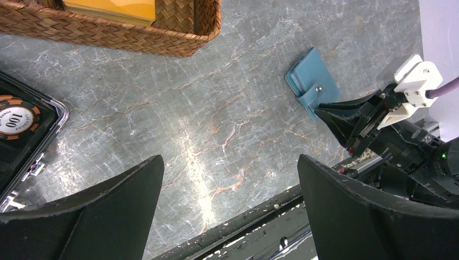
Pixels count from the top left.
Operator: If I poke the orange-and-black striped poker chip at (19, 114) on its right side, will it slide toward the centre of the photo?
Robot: No
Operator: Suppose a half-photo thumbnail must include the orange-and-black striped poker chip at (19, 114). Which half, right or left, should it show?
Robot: Left
